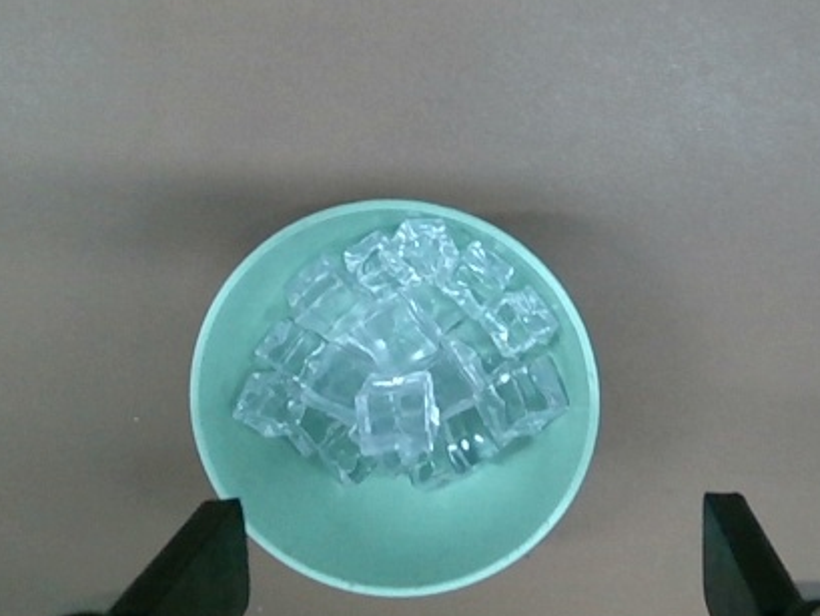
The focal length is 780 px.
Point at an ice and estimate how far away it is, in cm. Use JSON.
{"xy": [397, 420], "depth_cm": 28.1}
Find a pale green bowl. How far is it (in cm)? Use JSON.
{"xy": [381, 536], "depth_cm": 27.9}
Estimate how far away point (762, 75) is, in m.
0.291
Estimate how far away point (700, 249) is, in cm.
29.8
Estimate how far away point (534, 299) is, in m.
0.268
